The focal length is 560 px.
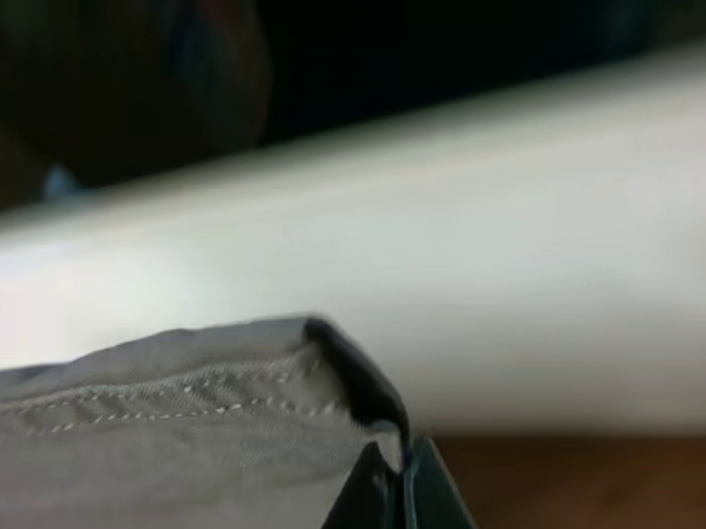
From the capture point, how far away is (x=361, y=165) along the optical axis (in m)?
0.504

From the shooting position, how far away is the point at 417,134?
18.60 inches

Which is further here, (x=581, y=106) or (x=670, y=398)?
(x=670, y=398)

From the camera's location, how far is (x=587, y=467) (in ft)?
2.017

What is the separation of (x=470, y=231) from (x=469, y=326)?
12.0cm

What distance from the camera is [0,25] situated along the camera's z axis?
574 mm

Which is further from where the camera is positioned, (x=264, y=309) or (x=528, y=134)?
(x=264, y=309)

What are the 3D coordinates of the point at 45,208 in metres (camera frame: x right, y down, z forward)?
(-0.372, -0.067, 0.718)

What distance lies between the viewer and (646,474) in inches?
22.89

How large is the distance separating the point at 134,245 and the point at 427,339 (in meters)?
0.352

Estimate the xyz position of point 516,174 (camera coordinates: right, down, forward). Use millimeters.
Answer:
(136, -75, 460)

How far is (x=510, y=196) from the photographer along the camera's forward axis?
47.4 centimetres

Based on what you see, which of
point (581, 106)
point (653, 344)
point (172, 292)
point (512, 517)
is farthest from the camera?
point (172, 292)

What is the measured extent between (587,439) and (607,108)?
0.402 meters

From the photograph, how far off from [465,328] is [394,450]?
0.509 m

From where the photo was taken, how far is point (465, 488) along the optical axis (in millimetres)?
656

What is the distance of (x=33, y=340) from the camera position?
878 millimetres
